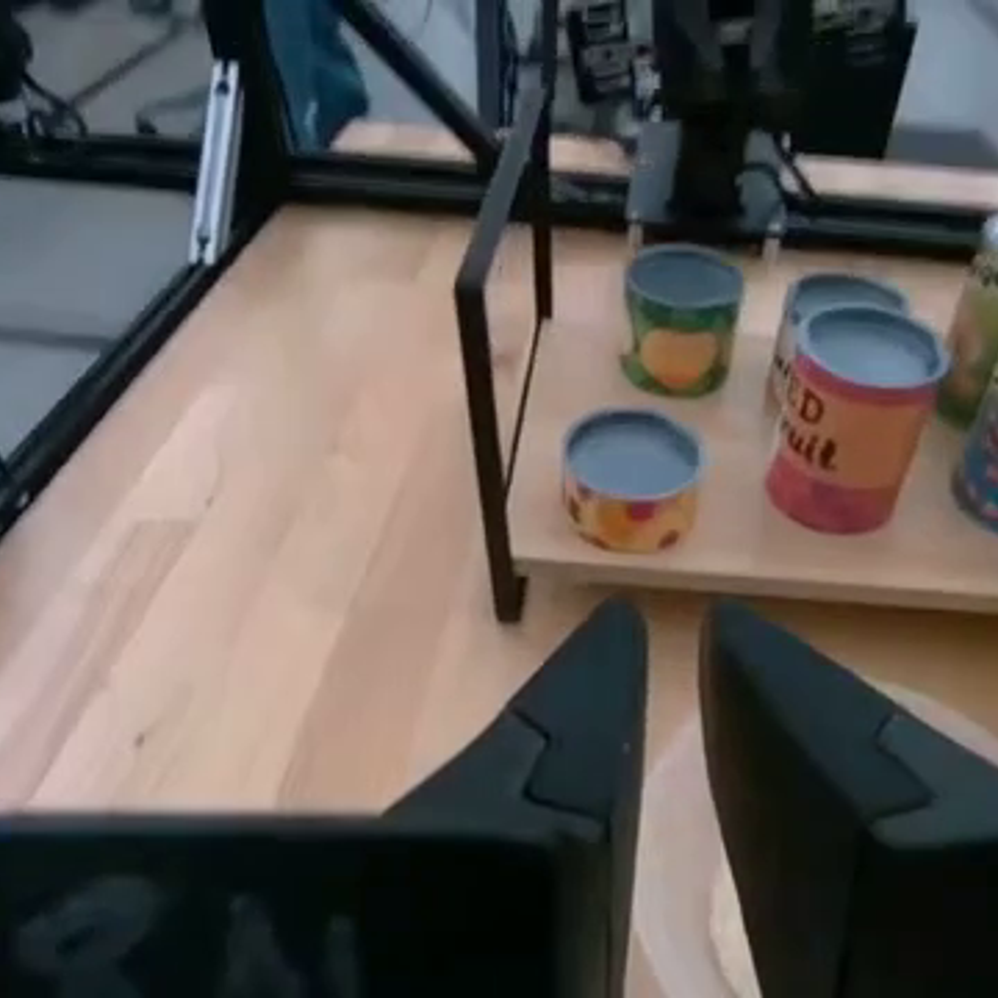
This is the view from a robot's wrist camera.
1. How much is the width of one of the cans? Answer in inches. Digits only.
2.3
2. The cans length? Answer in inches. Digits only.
4.0
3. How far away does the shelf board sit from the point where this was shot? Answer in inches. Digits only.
15.8
